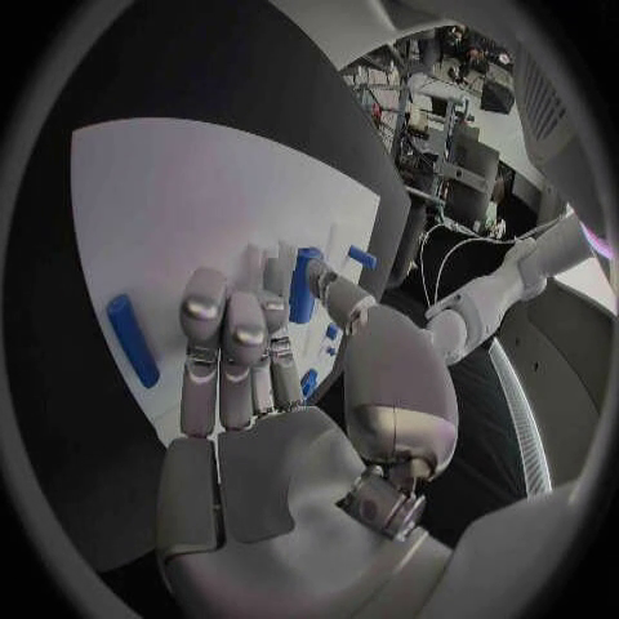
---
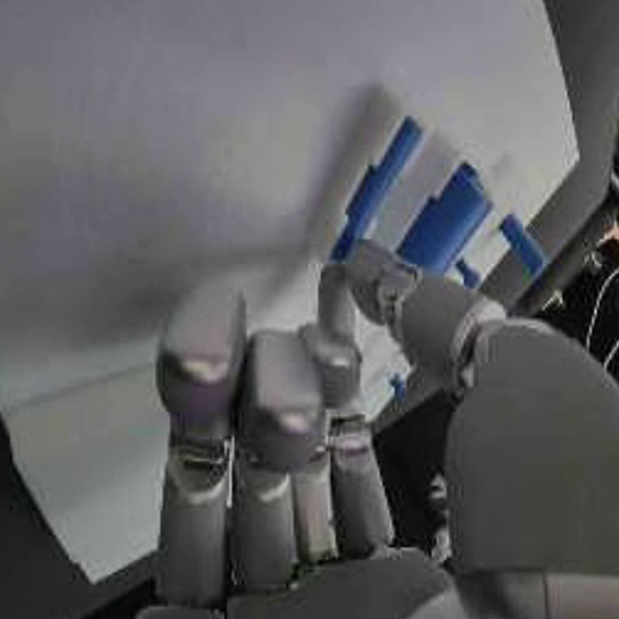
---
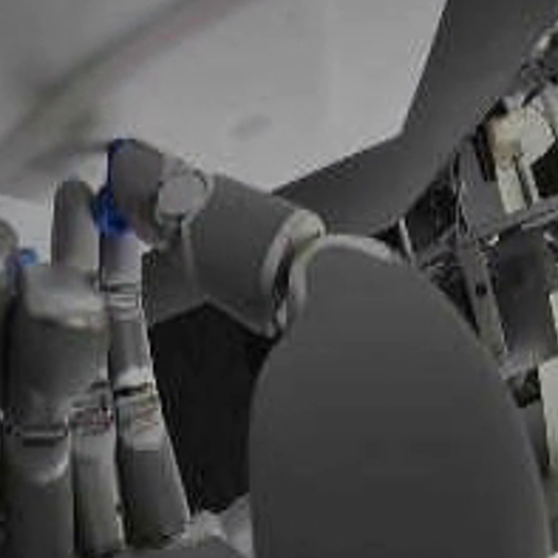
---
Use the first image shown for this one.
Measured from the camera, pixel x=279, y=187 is 4.9 inches away.
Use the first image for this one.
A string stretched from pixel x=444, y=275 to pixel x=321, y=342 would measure 134.4 inches.
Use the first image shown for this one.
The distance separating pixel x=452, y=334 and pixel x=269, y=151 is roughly 14.1 inches.
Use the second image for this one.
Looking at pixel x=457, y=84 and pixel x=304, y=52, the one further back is pixel x=457, y=84.
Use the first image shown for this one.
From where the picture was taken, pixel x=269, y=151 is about 4.1 inches away.
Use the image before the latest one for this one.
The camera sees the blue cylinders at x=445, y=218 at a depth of 5.0 inches.
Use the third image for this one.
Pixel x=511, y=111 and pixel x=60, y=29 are 56.2 inches apart.
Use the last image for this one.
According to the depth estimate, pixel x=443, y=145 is 12.2 inches from the camera.
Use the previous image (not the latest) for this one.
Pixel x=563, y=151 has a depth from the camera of 8.4 inches.
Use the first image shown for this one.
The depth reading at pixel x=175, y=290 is 3.7 inches.
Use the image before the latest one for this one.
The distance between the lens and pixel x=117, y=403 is 4.8 inches.
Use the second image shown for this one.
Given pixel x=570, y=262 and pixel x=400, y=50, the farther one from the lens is pixel x=570, y=262.
